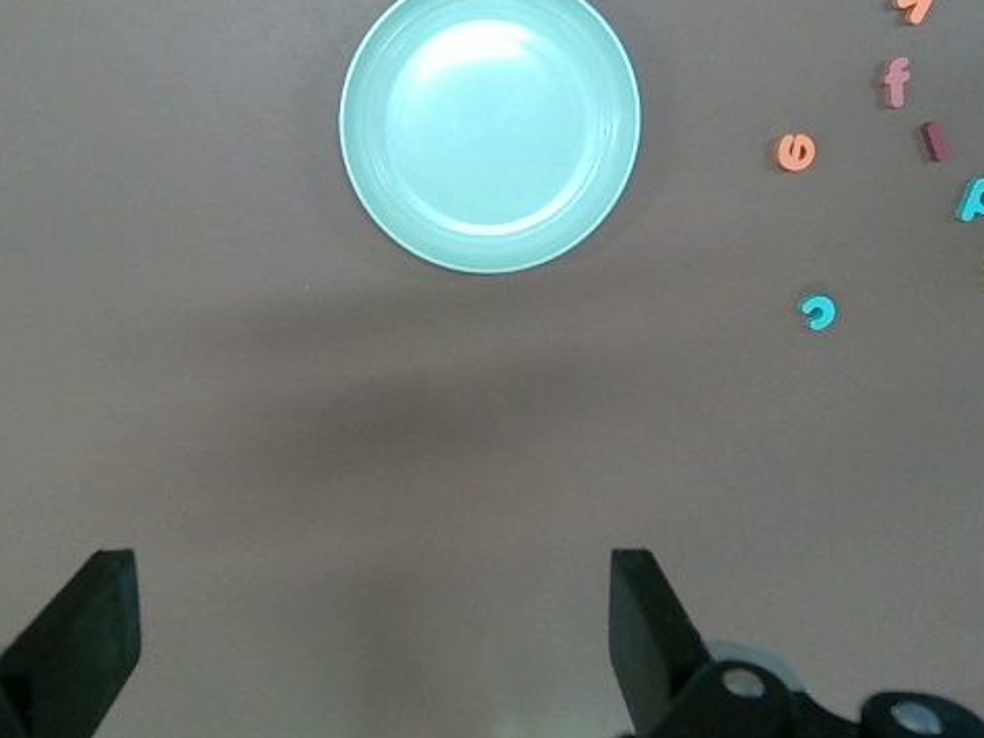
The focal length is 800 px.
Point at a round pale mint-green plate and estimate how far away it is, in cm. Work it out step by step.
Pixel: (492, 99)
Edges: (341, 121), (640, 121)
Apparent span = 640 - 341 = 299 px
True span ≈ 19.7 cm
Depth = focal length · true span / apparent span = 800 · 19.7 / 299 = 52.7 cm
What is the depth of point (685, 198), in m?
0.56
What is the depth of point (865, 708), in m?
0.10
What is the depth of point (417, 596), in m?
0.61
